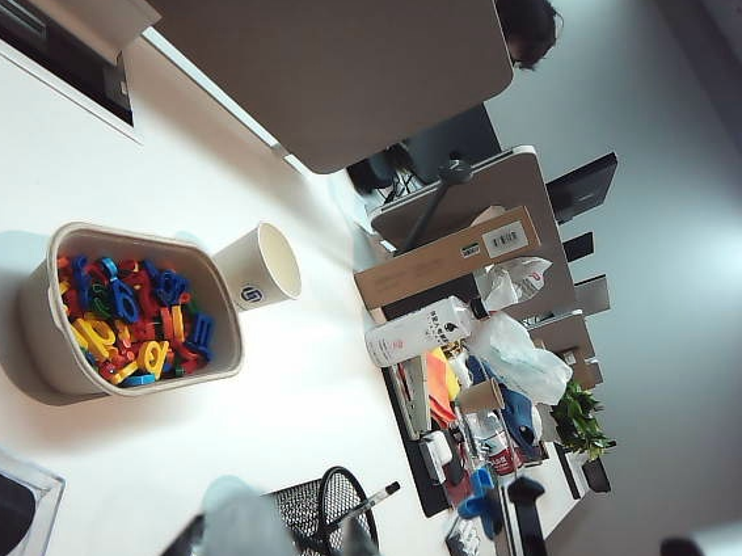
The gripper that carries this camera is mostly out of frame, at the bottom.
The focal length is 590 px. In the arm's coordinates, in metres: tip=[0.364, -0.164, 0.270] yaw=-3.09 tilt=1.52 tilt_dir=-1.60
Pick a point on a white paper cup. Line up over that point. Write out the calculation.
White paper cup: at (260, 268)
Going straight down, the gripper lands: left of the image
Gap right in the image ≈ 0.114 m
Gap up in the image ≈ 0.372 m
Image right, in the arm's axes = (cos(yaw), sin(yaw)) = (cos(-3.09), sin(-3.09)) = (-0.999, -0.052)
Image up, in the arm's axes = (-sin(yaw), cos(yaw)) = (0.052, -0.999)
Move = gap right * image right + gap up * image up = 0.114 * (-0.999, -0.052) + 0.372 * (0.052, -0.999) = (-0.095, -0.378) m
Goal = tip + move = (0.364, -0.164) + (-0.095, -0.378) = (0.269, -0.542) m
Distance to move = sqrt((-0.095)^2 + (-0.378)^2) = 0.390 m
Already lined up (within 0.02 m)? 0.390 >= 0.02, so no
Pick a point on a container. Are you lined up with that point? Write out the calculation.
Container: at (62, 362)
Going straight down, the gripper lands: left of the image
Gap right in the image ≈ 0.032 m
Gap up in the image ≈ 0.200 m
Image right, in the arm's axes = (cos(yaw), sin(yaw)) = (cos(-3.09), sin(-3.09)) = (-0.999, -0.052)
Image up, in the arm's axes = (-sin(yaw), cos(yaw)) = (0.052, -0.999)
Move = gap right * image right + gap up * image up = 0.032 * (-0.999, -0.052) + 0.200 * (0.052, -0.999) = (-0.022, -0.201) m
Goal = tip + move = (0.364, -0.164) + (-0.022, -0.201) = (0.342, -0.365) m
Distance to move = sqrt((-0.022)^2 + (-0.201)^2) = 0.202 m
Lined up (within 0.02 m)? 0.202 >= 0.02, so no
